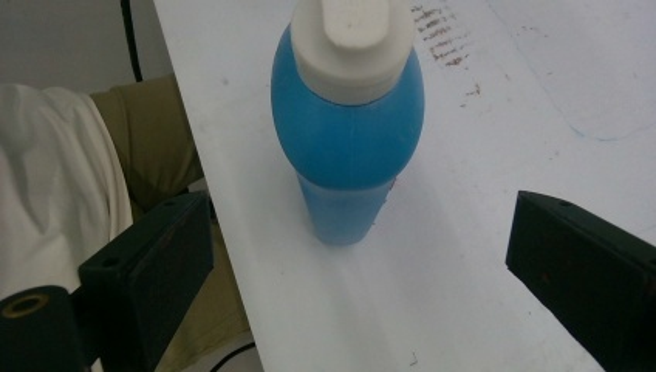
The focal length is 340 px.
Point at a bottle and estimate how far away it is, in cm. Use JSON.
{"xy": [347, 86], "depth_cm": 8.6}
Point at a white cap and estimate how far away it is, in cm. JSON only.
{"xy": [351, 34], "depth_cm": 7.4}
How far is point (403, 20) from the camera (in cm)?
8.4
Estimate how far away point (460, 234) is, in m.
0.262
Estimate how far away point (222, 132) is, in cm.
28.8
